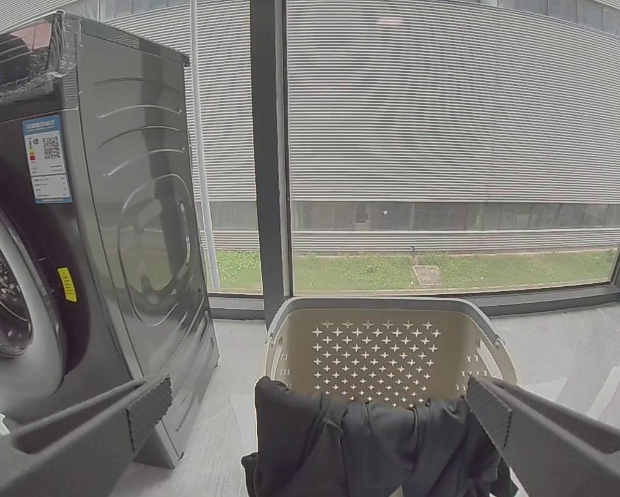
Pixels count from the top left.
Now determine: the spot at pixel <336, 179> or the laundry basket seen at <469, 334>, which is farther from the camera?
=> spot at pixel <336, 179>
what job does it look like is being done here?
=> handling laundry
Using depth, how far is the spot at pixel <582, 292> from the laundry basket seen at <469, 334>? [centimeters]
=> 98.5
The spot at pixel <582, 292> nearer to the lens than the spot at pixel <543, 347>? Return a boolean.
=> false
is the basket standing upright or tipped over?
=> upright
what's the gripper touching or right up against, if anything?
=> dark fabric on the basket's edge
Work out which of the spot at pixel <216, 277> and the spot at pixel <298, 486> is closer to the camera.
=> spot at pixel <298, 486>
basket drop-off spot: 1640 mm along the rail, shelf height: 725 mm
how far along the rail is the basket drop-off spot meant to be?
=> 1640 mm
